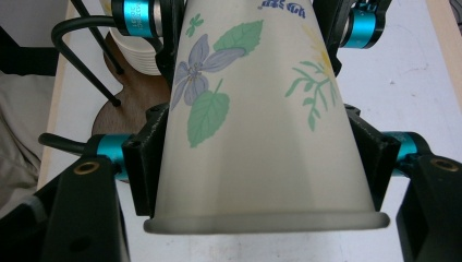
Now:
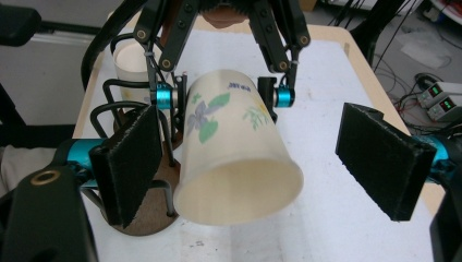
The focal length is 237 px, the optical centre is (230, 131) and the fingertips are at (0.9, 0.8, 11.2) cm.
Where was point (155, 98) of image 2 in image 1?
[121, 15]
